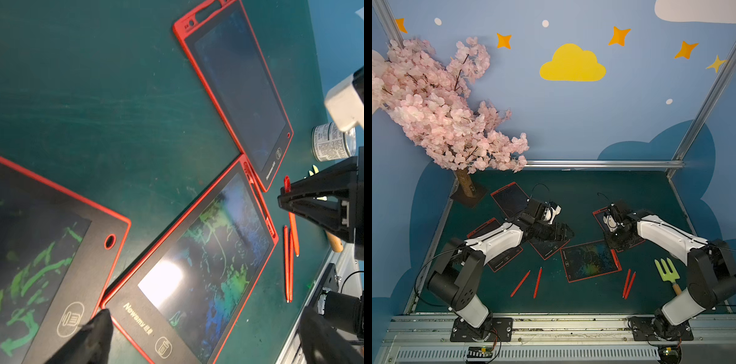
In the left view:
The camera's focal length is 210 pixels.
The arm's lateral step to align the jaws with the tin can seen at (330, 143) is 24.1 cm right.
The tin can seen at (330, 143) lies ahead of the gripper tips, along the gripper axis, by 34.1 cm.
